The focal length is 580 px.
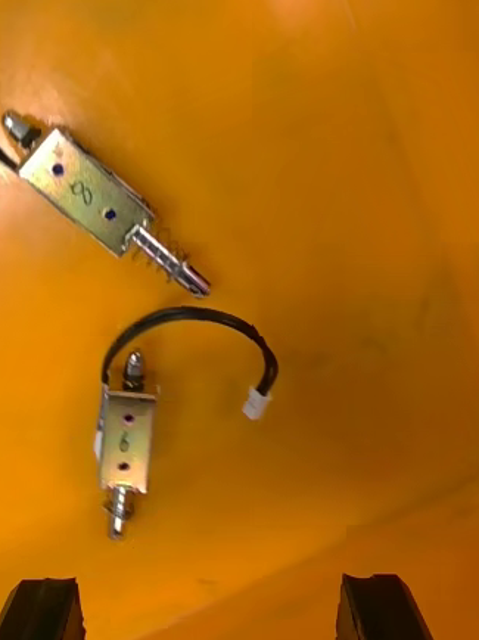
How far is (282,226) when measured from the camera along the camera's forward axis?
0.508 feet

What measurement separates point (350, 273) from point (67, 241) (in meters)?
0.077

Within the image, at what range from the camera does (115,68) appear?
137 millimetres

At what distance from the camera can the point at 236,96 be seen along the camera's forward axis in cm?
14.3

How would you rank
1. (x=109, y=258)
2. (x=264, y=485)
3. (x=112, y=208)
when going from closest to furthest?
(x=112, y=208) → (x=109, y=258) → (x=264, y=485)

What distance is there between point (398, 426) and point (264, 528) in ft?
0.174

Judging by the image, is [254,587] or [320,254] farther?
[254,587]

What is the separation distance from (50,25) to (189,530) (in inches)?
5.74

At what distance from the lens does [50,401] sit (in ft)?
0.529

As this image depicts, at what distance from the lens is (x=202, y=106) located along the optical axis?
0.143 meters

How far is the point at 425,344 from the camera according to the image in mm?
172

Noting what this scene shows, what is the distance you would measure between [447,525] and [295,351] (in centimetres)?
7.4

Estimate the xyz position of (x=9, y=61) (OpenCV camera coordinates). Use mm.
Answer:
(-54, -61, 134)

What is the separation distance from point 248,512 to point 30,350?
84mm

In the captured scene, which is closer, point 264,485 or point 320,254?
point 320,254

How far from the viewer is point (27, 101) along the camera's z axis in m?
0.137

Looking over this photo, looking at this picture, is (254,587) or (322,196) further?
(254,587)

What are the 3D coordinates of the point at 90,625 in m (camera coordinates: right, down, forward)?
(-0.049, 0.101, 0.188)

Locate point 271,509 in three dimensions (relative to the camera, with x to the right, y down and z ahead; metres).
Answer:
(0.010, 0.060, 0.183)

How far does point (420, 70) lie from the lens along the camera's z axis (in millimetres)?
130

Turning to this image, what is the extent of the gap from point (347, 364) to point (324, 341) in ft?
0.034

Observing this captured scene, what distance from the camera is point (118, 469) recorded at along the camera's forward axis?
0.156m

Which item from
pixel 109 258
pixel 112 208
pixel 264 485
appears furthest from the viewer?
pixel 264 485
